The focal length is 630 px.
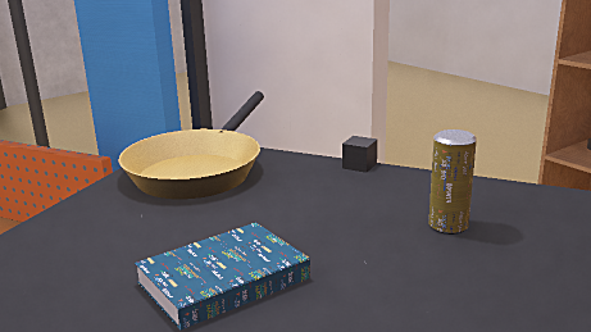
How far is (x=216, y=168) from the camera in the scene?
1.11 m

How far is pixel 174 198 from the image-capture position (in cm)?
99.9

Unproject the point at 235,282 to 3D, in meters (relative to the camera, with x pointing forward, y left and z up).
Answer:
(0.717, 0.069, -0.133)

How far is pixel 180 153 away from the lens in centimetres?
116.9

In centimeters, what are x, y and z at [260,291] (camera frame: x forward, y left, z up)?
(73.4, 4.1, -14.7)

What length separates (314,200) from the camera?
98.3 centimetres

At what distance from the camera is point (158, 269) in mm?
747

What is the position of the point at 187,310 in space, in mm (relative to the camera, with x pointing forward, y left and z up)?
(679, 118, -158)

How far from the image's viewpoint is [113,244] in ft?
2.84

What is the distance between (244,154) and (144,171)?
0.18m

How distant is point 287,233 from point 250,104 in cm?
44.2

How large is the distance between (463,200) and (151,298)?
42.1 centimetres

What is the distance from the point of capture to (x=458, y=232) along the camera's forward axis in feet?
2.85

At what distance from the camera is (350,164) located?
1090 millimetres

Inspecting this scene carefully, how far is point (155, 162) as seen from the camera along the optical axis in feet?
3.74

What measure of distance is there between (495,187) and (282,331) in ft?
1.59
